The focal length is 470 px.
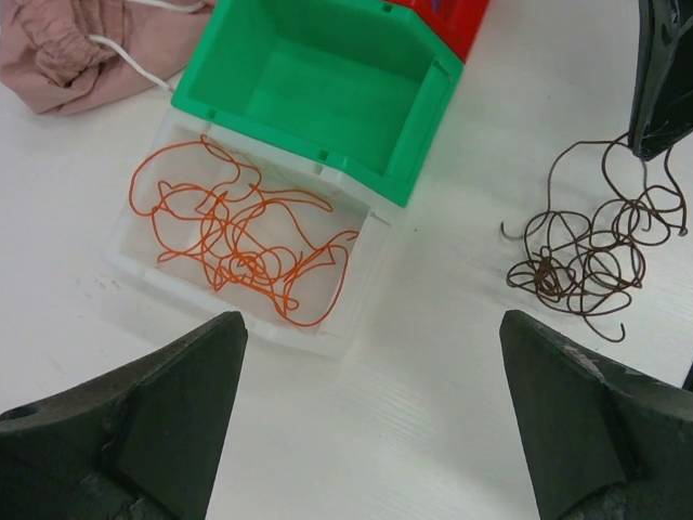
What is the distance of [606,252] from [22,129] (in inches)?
21.10

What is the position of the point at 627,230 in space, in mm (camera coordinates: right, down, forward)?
(212, -22, 338)

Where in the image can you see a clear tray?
(128,271)

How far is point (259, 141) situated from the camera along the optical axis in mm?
327

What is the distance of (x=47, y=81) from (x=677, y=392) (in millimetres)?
474

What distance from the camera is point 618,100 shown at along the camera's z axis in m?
0.351

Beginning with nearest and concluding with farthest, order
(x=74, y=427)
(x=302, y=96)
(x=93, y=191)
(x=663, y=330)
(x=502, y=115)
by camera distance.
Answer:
1. (x=74, y=427)
2. (x=663, y=330)
3. (x=502, y=115)
4. (x=302, y=96)
5. (x=93, y=191)

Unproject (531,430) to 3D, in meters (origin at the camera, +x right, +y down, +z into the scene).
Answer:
(0.048, 0.044, 0.118)

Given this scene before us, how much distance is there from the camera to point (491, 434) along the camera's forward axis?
34.2 cm

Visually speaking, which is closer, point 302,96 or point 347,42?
point 347,42

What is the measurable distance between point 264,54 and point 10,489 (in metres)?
0.408

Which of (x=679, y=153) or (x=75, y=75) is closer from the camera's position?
(x=679, y=153)

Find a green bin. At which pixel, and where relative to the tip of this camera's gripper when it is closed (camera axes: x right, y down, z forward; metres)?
(323, 87), offset (-0.028, -0.167, 0.255)

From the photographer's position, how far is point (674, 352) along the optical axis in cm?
32.2

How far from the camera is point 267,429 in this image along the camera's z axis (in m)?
0.379

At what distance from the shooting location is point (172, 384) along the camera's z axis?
0.325ft

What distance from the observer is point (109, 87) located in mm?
429

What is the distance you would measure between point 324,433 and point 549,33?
0.370 m

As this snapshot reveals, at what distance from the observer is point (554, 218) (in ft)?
1.150
